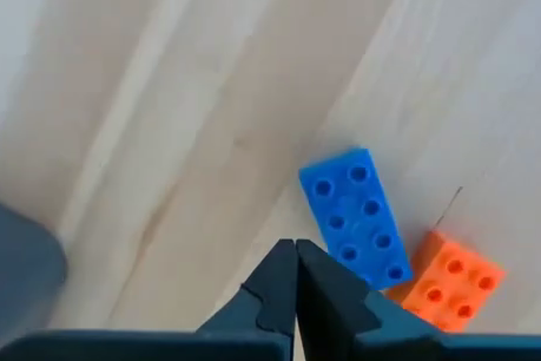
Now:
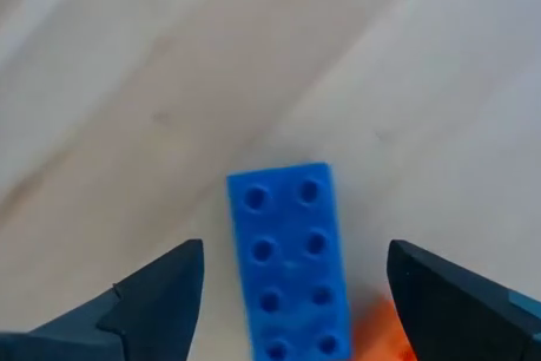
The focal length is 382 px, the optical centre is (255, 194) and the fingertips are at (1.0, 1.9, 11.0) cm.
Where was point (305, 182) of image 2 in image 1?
[354, 167]
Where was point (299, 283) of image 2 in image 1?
[366, 237]
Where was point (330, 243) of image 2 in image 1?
[381, 205]
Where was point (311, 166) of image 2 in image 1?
[356, 154]
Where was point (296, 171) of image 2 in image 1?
[346, 160]
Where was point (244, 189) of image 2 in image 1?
[313, 183]
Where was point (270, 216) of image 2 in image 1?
[335, 197]
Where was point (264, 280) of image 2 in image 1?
[341, 240]
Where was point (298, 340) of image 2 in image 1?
[374, 274]
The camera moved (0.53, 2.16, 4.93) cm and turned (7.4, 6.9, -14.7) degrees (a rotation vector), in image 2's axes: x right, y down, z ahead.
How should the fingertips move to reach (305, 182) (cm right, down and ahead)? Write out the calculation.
Match in image 1: (354, 167)
Lens distortion: small
Without the rotation = (354, 167) rotated by (-7.4, -6.9, 14.7) degrees = (304, 236)
Shift in y = 236 - 182 = 54 px
Pixels from centre = 236 - 194 = 42 px
Depth = (focal length * move down - pixels from centre * move ahead) / shift = (382 * 2.16 - 42 * 4.93) / 54 = (825.12 - 207.06) / 54 = 618.06 / 54 = 11.4 cm
Right of the camera = (x - centre x) * depth / focal length = (305 - 255) * 11.4 / 382 = 1.5 cm
Down from the camera = (y - centre y) * depth / focal length = (182 - 194) * 11.4 / 382 = -0.4 cm
Offset = (right, down, depth) - fingertips = (1.5, -0.4, 11.4) - (1.0, 1.9, 11.0) = (0.5, -2.3, 0.4) cm
Between the fingers? no
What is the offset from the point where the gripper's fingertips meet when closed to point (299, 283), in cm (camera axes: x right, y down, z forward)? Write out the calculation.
Match in image 1: (366, 237)
Lens distortion: small
Without the rotation = (366, 237) rotated by (-7.4, -6.9, 14.7) degrees = (300, 307)
Shift in y = 307 - 283 = 24 px
Pixels from centre = 307 - 194 = 113 px
Depth = (focal length * move down - pixels from centre * move ahead) / shift = (382 * 2.16 - 113 * 4.93) / 24 = (825.12 - 557.09) / 24 = 268.03 / 24 = 11.2 cm
Right of the camera = (x - centre x) * depth / focal length = (299 - 255) * 11.2 / 382 = 1.3 cm
Down from the camera = (y - centre y) * depth / focal length = (283 - 194) * 11.2 / 382 = 2.6 cm
Offset = (right, down, depth) - fingertips = (1.3, 2.6, 11.2) - (1.0, 1.9, 11.0) = (0.3, 0.7, 0.2) cm
Between the fingers? yes
